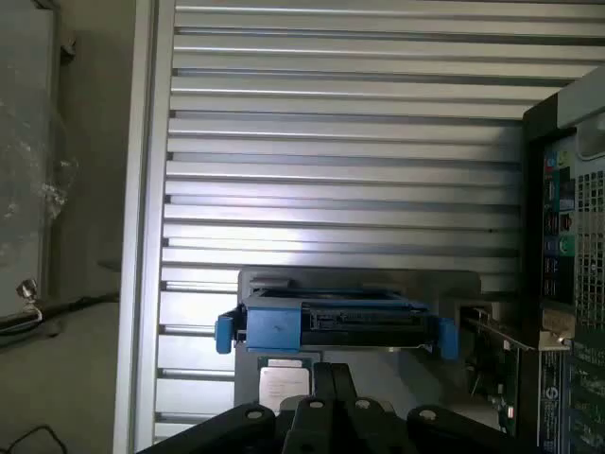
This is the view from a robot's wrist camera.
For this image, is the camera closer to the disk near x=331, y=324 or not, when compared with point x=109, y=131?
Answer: Yes.
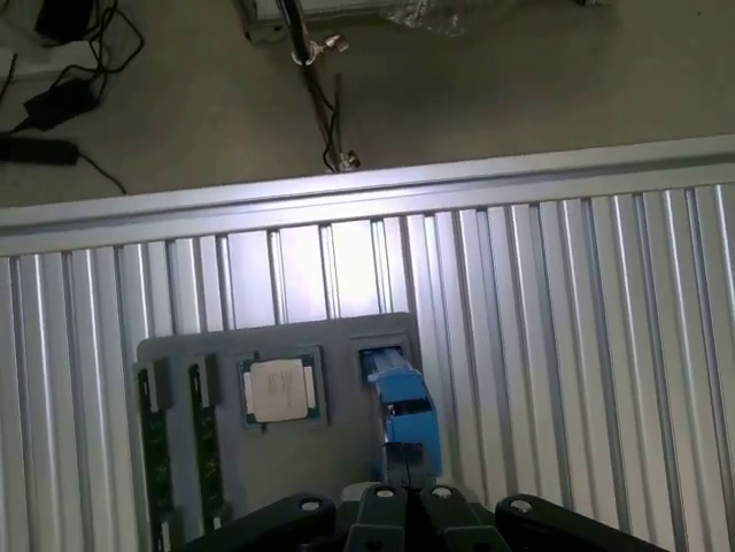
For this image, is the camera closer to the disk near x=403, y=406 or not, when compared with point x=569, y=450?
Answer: Yes.
